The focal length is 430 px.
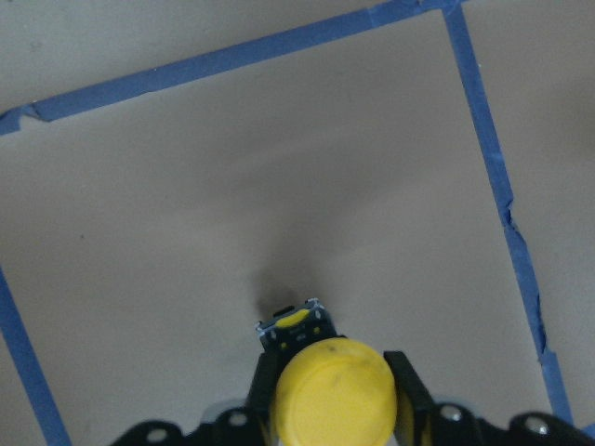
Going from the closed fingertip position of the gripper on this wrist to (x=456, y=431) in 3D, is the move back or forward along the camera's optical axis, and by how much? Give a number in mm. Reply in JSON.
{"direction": "back", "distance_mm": 56}

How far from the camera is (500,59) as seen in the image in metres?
0.21

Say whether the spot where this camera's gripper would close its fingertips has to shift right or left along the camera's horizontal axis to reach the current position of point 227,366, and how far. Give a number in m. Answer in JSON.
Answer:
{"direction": "left", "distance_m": 0.046}

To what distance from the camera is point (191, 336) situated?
8.06 inches

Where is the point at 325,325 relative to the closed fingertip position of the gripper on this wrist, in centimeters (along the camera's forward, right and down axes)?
(1.1, -0.1, -1.7)

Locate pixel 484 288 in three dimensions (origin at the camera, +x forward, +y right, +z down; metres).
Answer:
(0.218, 0.094, 0.033)

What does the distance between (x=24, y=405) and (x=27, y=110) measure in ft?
0.44

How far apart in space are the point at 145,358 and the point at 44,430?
0.06m

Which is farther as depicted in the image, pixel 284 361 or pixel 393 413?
pixel 284 361

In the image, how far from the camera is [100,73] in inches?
7.59

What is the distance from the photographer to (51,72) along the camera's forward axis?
0.19 m

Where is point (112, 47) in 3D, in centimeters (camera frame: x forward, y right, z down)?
(19.3, -8.3, -7.8)

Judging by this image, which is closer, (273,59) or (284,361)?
(284,361)

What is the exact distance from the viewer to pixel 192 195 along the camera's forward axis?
200mm

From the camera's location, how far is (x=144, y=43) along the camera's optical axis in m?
0.19

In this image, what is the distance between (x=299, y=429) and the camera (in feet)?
0.42

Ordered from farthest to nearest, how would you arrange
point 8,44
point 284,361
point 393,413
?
1. point 8,44
2. point 284,361
3. point 393,413

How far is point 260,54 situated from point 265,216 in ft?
0.24

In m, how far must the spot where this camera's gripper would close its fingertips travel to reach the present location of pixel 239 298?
0.07

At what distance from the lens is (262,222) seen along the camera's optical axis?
205 mm

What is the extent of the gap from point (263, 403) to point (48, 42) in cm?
17.8

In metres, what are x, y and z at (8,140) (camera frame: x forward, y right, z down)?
(0.191, -0.129, -0.036)

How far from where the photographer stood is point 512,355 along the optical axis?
8.76 inches

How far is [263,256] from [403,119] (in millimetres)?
94

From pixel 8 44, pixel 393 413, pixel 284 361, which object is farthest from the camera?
pixel 8 44

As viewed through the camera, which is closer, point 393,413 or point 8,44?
point 393,413

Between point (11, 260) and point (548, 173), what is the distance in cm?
26.0
